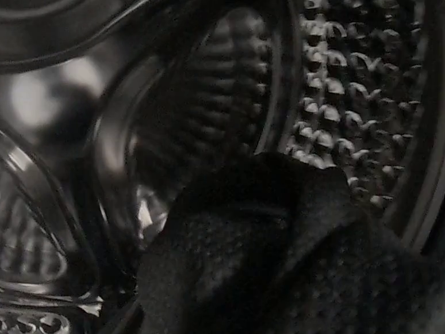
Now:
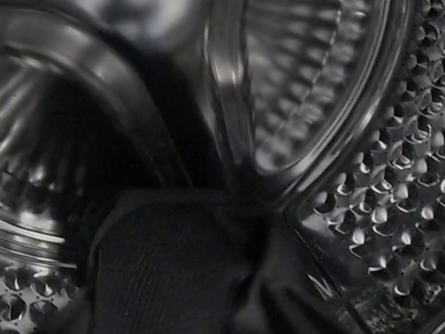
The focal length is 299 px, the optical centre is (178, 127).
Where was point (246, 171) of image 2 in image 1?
[126, 244]
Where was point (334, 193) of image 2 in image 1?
hidden
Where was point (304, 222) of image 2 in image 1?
hidden
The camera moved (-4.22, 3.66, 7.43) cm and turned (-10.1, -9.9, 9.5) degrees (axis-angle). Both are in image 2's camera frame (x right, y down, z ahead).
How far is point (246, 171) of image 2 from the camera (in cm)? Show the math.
Same point in image 1: (126, 244)
Lens distortion: too large to triangulate
Depth: about 26.5 cm
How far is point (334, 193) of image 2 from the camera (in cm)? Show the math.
Same point in image 1: hidden, so can't triangulate
Depth: about 27.2 cm
